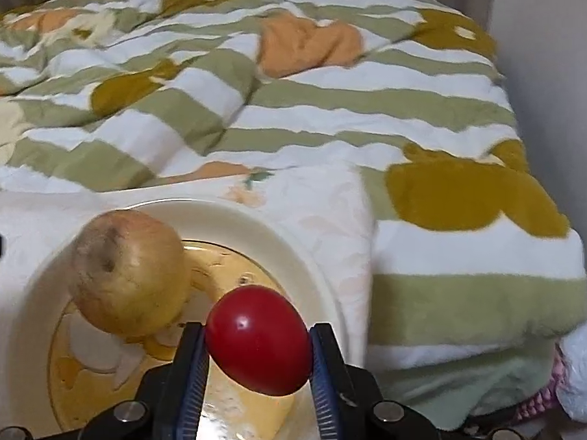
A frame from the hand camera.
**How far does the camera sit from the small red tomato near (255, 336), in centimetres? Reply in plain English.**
The small red tomato near (255, 336) is at a depth of 10.4 cm.

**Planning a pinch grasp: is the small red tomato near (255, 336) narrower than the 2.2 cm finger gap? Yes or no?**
no

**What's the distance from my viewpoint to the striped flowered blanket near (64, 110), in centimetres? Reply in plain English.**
The z-distance from the camera to the striped flowered blanket near (64, 110) is 67.9 cm.

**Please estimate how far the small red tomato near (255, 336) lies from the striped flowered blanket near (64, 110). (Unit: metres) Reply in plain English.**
The direct distance between the small red tomato near (255, 336) and the striped flowered blanket near (64, 110) works out to 0.734 m.

